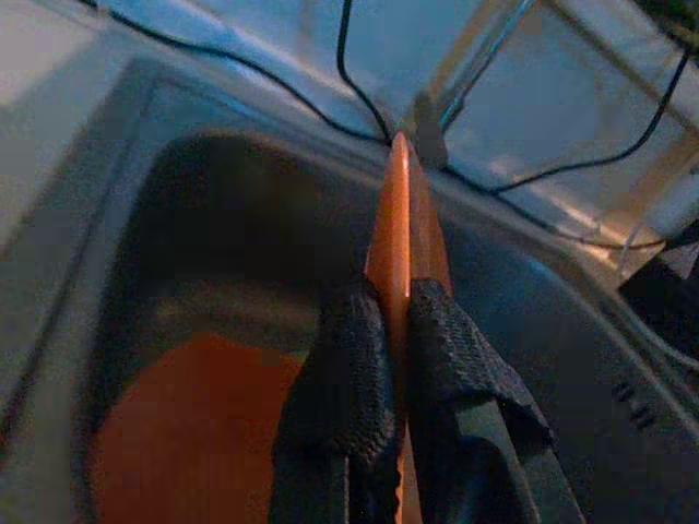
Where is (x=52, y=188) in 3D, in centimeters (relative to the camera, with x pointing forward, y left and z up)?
(17.9, 12.2, 3.0)

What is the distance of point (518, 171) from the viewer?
21.83 inches

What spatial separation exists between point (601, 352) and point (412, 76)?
337mm

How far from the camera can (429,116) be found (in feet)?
1.489

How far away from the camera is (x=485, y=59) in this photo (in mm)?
447

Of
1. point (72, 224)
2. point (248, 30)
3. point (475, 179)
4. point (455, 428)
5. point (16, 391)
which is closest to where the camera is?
point (455, 428)

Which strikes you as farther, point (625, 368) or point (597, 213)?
point (597, 213)

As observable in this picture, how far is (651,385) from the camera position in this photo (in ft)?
1.342

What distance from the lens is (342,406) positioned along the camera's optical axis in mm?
62

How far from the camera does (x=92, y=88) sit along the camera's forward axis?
0.274 metres

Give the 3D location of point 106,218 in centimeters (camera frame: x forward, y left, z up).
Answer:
(18.5, 10.3, 1.8)

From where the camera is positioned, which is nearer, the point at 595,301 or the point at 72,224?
the point at 72,224

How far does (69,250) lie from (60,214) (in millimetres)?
20

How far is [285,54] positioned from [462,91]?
18.2 centimetres

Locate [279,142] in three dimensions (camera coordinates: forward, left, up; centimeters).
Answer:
(34.9, 5.8, 9.4)

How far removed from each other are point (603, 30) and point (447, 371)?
495mm

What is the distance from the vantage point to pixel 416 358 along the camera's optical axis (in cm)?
7.4

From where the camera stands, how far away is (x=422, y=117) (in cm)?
45.5

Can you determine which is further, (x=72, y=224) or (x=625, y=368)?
(x=625, y=368)

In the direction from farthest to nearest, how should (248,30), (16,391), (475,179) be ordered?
(475,179) > (248,30) > (16,391)

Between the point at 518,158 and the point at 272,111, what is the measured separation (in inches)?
12.62

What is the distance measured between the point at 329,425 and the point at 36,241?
14.8cm

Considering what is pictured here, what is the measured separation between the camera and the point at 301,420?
6.3 centimetres
